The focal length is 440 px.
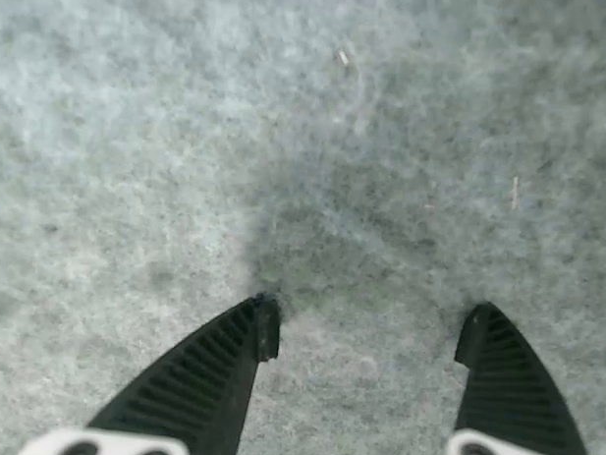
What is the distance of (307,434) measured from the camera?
136 millimetres

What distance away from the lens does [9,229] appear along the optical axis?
11.3cm

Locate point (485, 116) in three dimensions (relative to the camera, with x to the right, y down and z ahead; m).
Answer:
(0.042, -0.025, 0.101)

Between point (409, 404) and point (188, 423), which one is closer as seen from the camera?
point (188, 423)

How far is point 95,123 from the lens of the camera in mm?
103

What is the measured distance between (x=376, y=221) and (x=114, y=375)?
0.09 meters

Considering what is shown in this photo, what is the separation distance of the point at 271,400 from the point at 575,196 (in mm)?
99

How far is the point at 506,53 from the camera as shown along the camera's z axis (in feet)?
0.32

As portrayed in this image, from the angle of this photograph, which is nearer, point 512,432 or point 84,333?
point 512,432

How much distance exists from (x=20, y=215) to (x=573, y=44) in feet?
0.44

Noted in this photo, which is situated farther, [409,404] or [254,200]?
[409,404]

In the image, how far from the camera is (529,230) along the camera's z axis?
0.11 meters

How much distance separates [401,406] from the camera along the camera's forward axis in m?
0.13

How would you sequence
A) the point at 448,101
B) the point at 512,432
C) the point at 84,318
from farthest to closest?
the point at 84,318, the point at 448,101, the point at 512,432

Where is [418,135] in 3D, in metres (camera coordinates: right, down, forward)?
(0.027, -0.021, 0.103)

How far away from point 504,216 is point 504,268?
0.01 metres

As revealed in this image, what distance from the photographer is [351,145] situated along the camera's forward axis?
104mm

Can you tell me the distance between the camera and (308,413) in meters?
0.13

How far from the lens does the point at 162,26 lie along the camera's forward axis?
95mm

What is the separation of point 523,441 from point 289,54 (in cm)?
8.8

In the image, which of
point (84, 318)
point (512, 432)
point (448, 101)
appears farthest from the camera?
point (84, 318)

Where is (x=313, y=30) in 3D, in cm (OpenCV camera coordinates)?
(0.2, -4.2, 9.5)

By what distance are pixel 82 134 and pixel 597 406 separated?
0.524ft
